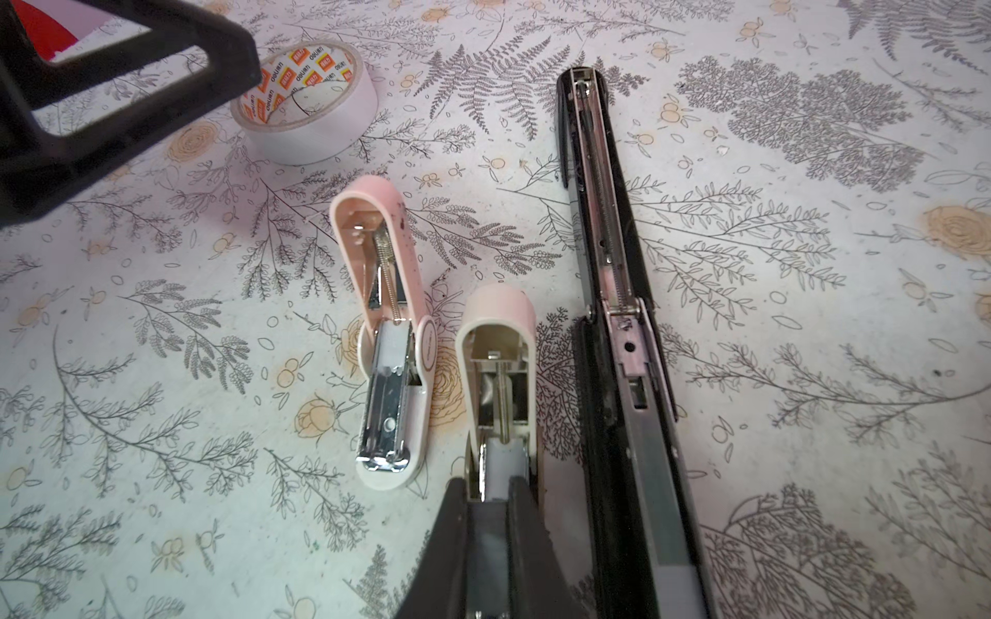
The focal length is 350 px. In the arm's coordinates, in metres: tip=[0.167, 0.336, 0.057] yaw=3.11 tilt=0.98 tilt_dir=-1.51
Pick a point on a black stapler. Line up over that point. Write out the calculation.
Black stapler: at (606, 278)
Going straight down, the gripper lands at: (485, 498)
Error right in the image ≈ 0.048 m
Error up in the image ≈ 0.075 m
Image right, in the arm's axes = (cos(yaw), sin(yaw)) = (cos(3.11), sin(3.11)) = (-1.000, 0.032)
Image up, in the arm's axes = (-sin(yaw), cos(yaw)) = (-0.032, -1.000)
Move = error right * image right + error up * image up = 0.048 * (-1.000, 0.032) + 0.075 * (-0.032, -1.000) = (-0.050, -0.073) m
New position = tip + move = (0.167, 0.336) + (-0.050, -0.073) = (0.117, 0.263) m
Length of the move = sqrt((-0.050)^2 + (-0.073)^2) = 0.088 m
Lined up before moving (within 0.02 m)? 0.088 >= 0.02, so no
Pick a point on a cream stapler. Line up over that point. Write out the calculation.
Cream stapler: at (496, 342)
Going straight down, the gripper lands at: (485, 498)
Error right in the image ≈ 0.006 m
Error up in the image ≈ 0.035 m
Image right, in the arm's axes = (cos(yaw), sin(yaw)) = (cos(3.11), sin(3.11)) = (-1.000, 0.032)
Image up, in the arm's axes = (-sin(yaw), cos(yaw)) = (-0.032, -1.000)
Move = error right * image right + error up * image up = 0.006 * (-1.000, 0.032) + 0.035 * (-0.032, -1.000) = (-0.007, -0.035) m
New position = tip + move = (0.167, 0.336) + (-0.007, -0.035) = (0.160, 0.301) m
Length of the move = sqrt((-0.007)^2 + (-0.035)^2) = 0.036 m
Lined up before moving (within 0.02 m)? 0.036 >= 0.02, so no
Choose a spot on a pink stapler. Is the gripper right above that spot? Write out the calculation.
Pink stapler: at (388, 333)
Going straight down, the gripper lands at: (485, 498)
Error right in the image ≈ -0.045 m
Error up in the image ≈ 0.059 m
Image right, in the arm's axes = (cos(yaw), sin(yaw)) = (cos(3.11), sin(3.11)) = (-1.000, 0.032)
Image up, in the arm's axes = (-sin(yaw), cos(yaw)) = (-0.032, -1.000)
Move = error right * image right + error up * image up = -0.045 * (-1.000, 0.032) + 0.059 * (-0.032, -1.000) = (0.043, -0.060) m
New position = tip + move = (0.167, 0.336) + (0.043, -0.060) = (0.210, 0.276) m
Length of the move = sqrt(0.043^2 + (-0.060)^2) = 0.074 m
Lined up (within 0.02 m)? 0.074 >= 0.02, so no
